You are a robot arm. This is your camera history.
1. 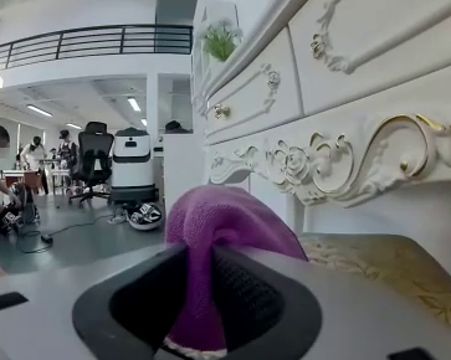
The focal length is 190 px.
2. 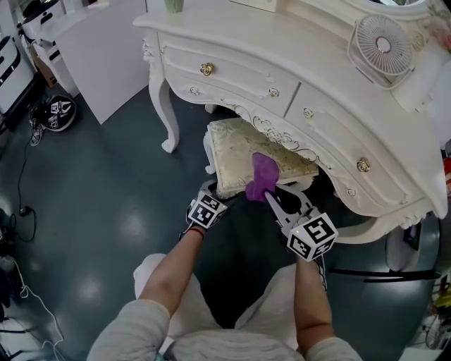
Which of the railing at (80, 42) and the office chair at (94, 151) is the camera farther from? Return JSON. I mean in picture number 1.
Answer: {"estimate": "railing"}
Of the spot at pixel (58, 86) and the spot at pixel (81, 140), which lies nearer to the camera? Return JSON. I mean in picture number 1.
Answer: {"estimate": "spot at pixel (81, 140)"}
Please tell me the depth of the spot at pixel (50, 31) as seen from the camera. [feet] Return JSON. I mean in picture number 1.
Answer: {"estimate_ft": 7.2}
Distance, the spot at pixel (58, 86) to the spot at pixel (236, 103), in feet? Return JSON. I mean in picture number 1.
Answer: {"estimate_ft": 15.3}
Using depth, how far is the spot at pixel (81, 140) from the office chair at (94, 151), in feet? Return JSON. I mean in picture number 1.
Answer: {"estimate_ft": 0.8}
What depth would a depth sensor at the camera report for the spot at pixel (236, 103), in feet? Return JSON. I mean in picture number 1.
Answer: {"estimate_ft": 1.1}
